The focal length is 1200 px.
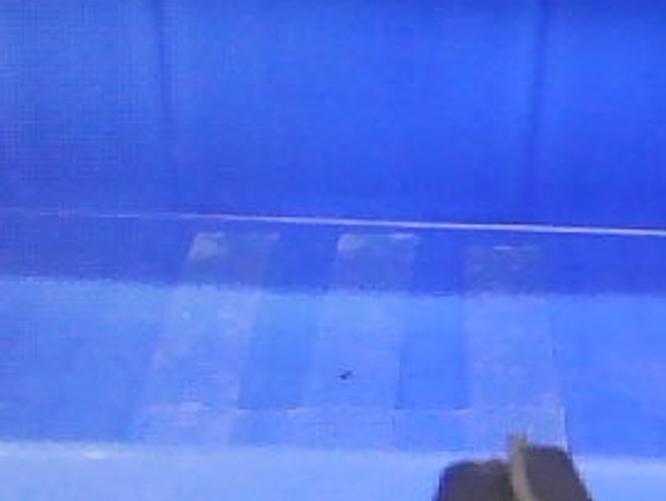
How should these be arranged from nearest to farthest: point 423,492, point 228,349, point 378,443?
point 423,492
point 378,443
point 228,349

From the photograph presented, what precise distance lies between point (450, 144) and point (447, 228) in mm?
36

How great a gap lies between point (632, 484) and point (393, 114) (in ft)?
1.03

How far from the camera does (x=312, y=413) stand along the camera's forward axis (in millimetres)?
382

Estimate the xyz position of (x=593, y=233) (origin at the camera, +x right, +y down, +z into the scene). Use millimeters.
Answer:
(99, -6, 454)

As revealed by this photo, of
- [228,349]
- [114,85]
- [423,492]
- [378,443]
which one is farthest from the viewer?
[114,85]

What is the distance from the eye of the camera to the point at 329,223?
464 millimetres

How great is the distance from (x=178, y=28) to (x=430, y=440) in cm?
16.8

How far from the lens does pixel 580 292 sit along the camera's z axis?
1.397 ft

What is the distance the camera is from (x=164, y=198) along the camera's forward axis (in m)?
0.47

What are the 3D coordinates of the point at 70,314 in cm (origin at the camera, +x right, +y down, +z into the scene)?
(-8.7, 2.1, 42.6)

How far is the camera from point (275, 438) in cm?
37.3

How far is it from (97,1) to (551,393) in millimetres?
202

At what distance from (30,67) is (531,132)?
17.8 centimetres

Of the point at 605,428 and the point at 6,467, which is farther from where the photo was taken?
the point at 605,428

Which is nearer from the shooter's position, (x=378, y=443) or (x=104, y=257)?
(x=378, y=443)

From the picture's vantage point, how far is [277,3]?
41.8 cm

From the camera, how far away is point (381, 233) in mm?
458

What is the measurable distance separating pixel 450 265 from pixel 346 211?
4.7 cm

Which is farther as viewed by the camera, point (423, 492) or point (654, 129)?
point (654, 129)

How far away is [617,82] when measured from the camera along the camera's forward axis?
1.381ft

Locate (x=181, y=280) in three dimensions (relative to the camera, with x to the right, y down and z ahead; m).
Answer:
(-0.053, 0.010, 0.439)

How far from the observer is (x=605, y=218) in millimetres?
452
